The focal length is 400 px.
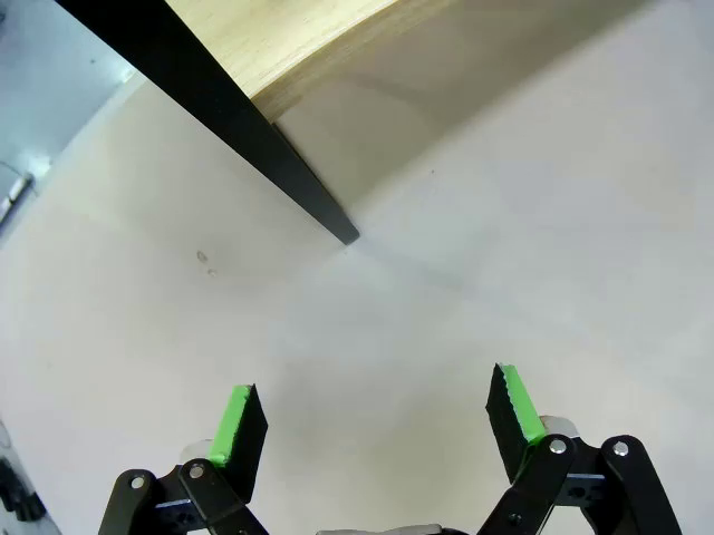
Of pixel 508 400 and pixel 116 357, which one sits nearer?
pixel 508 400

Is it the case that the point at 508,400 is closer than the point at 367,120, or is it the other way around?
the point at 508,400

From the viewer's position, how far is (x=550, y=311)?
0.217m

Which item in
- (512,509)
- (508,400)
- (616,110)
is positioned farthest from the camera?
(616,110)

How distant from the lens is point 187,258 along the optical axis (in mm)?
236

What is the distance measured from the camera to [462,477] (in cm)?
21.2

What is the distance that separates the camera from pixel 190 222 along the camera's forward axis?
0.238 metres

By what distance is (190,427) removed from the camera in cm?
22.7

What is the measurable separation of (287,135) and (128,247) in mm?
131

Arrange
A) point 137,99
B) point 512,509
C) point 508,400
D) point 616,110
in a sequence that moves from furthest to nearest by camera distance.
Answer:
point 137,99 > point 616,110 > point 508,400 > point 512,509

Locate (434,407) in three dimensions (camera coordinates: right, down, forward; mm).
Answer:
(39, 67, 217)

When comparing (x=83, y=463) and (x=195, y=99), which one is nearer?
(x=195, y=99)

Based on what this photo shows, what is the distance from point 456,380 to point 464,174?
0.120 m

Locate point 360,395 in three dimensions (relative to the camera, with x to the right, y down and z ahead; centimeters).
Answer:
(-0.2, 6.0, 22.1)

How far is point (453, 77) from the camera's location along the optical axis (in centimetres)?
23.3

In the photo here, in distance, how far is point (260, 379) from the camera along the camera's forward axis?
0.741ft

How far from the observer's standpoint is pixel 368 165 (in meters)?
0.232

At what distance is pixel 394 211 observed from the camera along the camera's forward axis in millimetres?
228

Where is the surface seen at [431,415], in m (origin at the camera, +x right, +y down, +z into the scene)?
(0.037, 0.072, 0.217)

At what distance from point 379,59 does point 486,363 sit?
0.667ft

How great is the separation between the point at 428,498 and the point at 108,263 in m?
0.259

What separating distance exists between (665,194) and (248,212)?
0.277 metres

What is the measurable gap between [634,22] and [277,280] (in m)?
0.352
